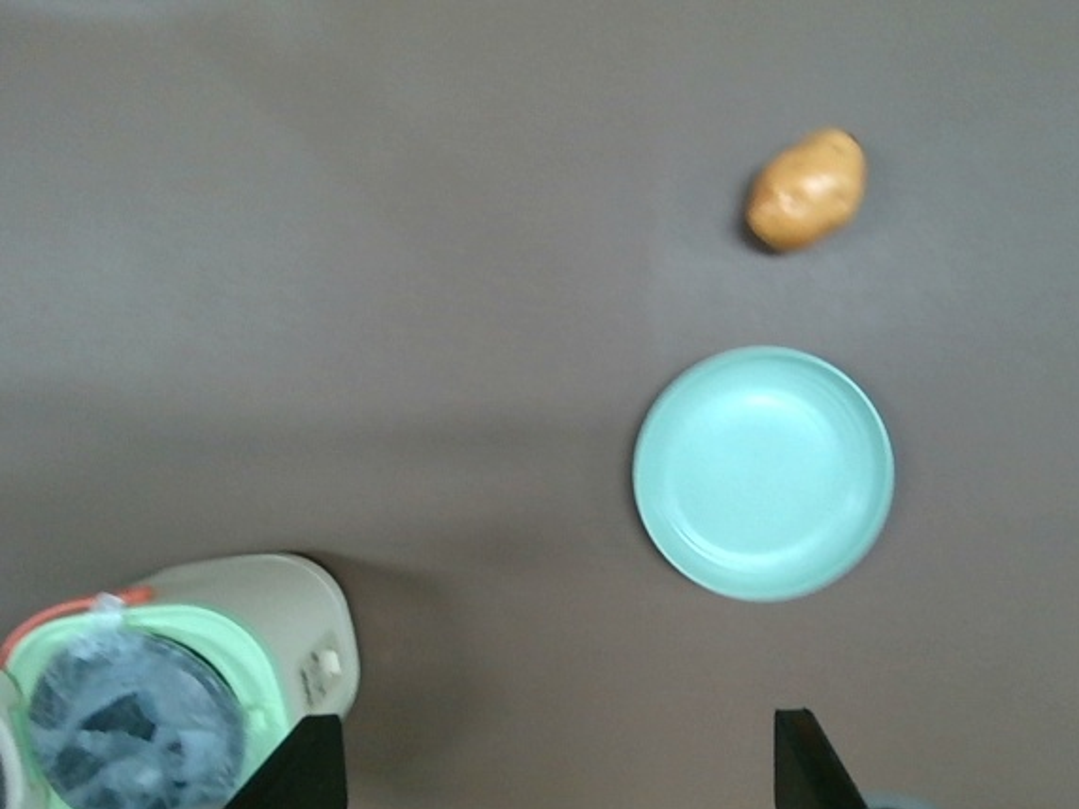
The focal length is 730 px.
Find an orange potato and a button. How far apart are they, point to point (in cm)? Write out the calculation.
Orange potato: at (806, 191), depth ≈ 50.1 cm
Button: at (325, 662), depth ≈ 54.2 cm
Difference in the image plane ≈ 48.6 cm
Depth difference = 54.2 − 50.1 = 4.1 cm
Total distance = √(difference in the image plane² + depth difference²) = √(48.6² + 4.1²) = 48.8 cm
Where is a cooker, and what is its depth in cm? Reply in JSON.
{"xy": [180, 691], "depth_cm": 44.6}
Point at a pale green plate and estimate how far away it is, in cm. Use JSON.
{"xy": [763, 474], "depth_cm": 57.8}
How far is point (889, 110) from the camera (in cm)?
54.0
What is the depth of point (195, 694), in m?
0.446
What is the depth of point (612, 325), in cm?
57.5
